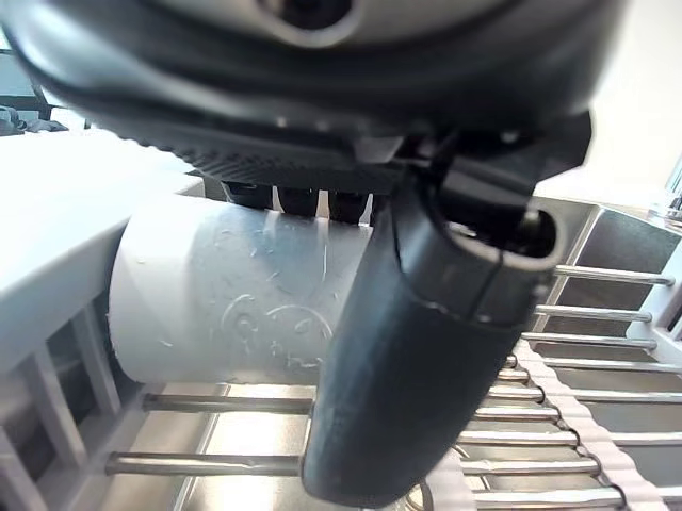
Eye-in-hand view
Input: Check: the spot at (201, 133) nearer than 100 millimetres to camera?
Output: yes
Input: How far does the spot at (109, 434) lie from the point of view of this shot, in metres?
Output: around 0.120 metres
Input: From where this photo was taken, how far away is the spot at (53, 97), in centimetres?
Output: around 5.1 centimetres
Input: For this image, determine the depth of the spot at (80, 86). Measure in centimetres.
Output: around 4.8 centimetres
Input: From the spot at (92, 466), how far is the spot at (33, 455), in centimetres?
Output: around 2.3 centimetres
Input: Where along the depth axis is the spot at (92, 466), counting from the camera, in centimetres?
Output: around 11.2 centimetres
